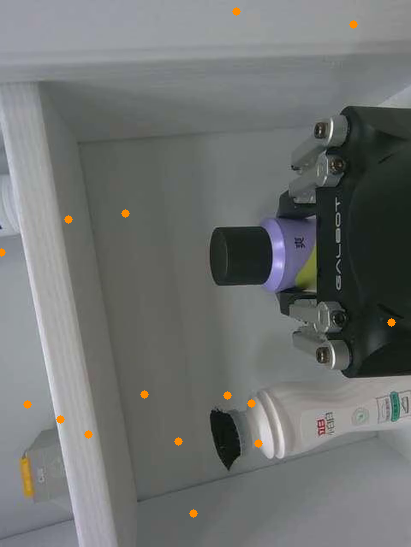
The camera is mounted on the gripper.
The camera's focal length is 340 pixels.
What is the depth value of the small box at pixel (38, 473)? 201 mm.
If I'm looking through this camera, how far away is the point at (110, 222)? 235 mm.
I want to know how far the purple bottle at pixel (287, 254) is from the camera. 188 mm.
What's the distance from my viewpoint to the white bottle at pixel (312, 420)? 191 mm.
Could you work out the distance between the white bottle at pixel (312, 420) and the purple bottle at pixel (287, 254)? 96 mm.
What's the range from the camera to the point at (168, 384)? 253 mm.
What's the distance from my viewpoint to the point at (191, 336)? 254 mm.
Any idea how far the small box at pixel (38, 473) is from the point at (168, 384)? 96 mm.
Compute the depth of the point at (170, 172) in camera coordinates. 242 mm.
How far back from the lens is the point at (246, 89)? 175 mm.
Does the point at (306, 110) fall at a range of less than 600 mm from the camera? Yes.
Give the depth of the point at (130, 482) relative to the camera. 225 mm.
